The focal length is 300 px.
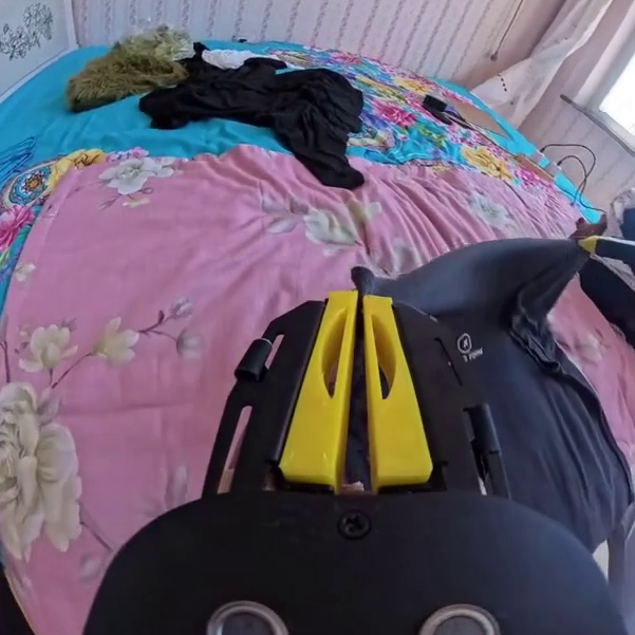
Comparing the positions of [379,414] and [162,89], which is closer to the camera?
[379,414]

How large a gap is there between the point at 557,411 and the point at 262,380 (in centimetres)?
46.7

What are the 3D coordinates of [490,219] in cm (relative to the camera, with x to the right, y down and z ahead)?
(37.6, -21.4, 55.3)

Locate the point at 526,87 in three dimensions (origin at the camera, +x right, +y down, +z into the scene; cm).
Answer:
(127.6, -146.3, 119.9)

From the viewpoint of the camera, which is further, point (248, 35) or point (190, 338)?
point (248, 35)

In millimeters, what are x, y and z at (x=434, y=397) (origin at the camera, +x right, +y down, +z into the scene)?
(31, 22, 75)

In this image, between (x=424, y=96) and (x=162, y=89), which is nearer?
(x=162, y=89)

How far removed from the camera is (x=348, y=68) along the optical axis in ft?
3.317

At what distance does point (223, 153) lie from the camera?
0.493m

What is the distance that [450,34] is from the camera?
108.8 centimetres

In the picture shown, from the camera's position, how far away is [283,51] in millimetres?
996

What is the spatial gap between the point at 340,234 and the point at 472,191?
390 mm

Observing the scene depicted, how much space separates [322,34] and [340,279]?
5.073 ft

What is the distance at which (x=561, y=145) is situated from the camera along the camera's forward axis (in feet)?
4.097

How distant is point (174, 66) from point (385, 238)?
838 mm

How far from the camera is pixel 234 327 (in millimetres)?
326

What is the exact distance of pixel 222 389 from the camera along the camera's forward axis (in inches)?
11.42

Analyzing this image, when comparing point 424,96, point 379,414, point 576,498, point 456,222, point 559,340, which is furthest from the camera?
point 424,96

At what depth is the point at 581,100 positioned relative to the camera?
3.469 feet

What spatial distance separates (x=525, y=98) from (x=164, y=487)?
2.373 meters

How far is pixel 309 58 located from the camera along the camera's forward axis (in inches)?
38.99

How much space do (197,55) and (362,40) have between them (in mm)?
987

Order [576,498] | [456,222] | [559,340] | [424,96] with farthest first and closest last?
[424,96] > [456,222] > [559,340] > [576,498]
